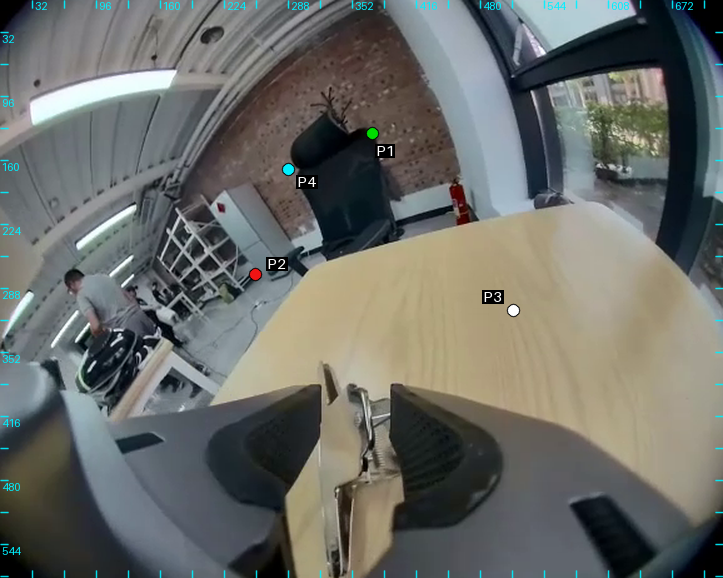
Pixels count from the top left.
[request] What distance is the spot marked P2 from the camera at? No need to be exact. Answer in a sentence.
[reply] The camera is 3.4 m from the spot marked P2.
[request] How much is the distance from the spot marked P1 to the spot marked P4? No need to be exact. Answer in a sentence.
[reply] I get 2.2 m.
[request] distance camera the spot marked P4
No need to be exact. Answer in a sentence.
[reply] It's 2.3 m away.
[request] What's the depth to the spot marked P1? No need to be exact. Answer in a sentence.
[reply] I'd say 0.6 m.
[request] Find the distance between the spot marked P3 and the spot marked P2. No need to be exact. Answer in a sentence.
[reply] That's roughly 4.0 m.
